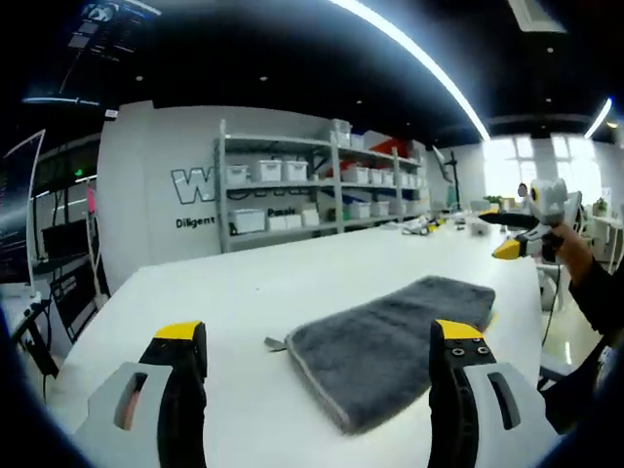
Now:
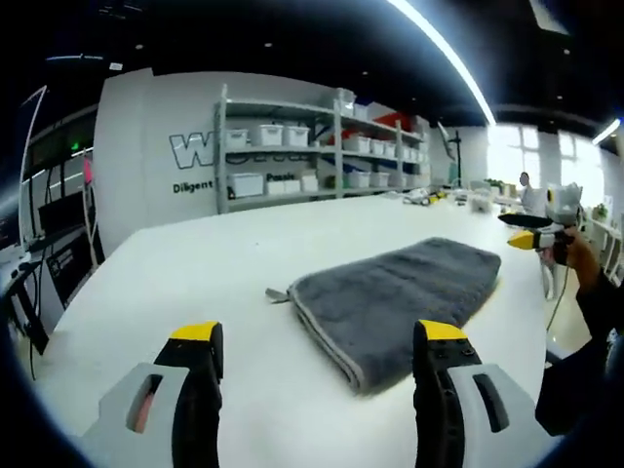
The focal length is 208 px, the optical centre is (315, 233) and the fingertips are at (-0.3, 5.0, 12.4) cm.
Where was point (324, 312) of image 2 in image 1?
[317, 362]
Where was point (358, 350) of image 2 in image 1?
[346, 398]
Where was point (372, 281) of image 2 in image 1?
[364, 329]
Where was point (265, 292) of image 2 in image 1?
[264, 341]
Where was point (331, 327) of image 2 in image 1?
[324, 376]
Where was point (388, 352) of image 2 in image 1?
[374, 400]
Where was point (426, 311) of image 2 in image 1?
[415, 358]
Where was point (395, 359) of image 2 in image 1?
[380, 405]
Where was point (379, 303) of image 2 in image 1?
[368, 353]
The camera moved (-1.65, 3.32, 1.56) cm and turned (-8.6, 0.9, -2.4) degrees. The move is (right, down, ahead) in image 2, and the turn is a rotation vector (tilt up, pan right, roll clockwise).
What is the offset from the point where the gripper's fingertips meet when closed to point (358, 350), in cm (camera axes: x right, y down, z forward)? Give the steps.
Match in image 1: (346, 398)
Lens distortion: significant, but it mostly cancels in the depth
Without the rotation = (346, 398) rotated by (8.6, -0.9, 2.4) degrees = (334, 353)
Parallax in x = 334 − 358 = -24 px
Pixels from centre = 334 − 315 = 19 px
Depth = (focal length × move right − pixels from centre × move ahead) ÷ parallax = (208 × (-1.65) − 19 × 1.56) ÷ (-24) = (-343.2 − 29.64) ÷ (-24) = -372.84 ÷ (-24) = 15.5 cm
Right of the camera ≈ 3.7 cm
Down from the camera ≈ 10.1 cm
Offset = (right, down, depth) − fingertips = (3.7, 10.1, 15.5) − (-0.3, 5.0, 12.4) = (4.0, 5.1, 3.1) cm
Between the fingers? no
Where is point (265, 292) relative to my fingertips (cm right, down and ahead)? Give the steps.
Match in image 1: (264, 341)
Lens distortion: too large to triangulate
Depth by eye ≈ 27.2 cm
Right of the camera ≈ -6.9 cm
Down from the camera ≈ 8.2 cm
Offset = (right, down, depth) − fingertips = (-6.9, 8.2, 27.2) − (-0.3, 5.0, 12.4) = (-6.6, 3.2, 14.8) cm
Between the fingers? no
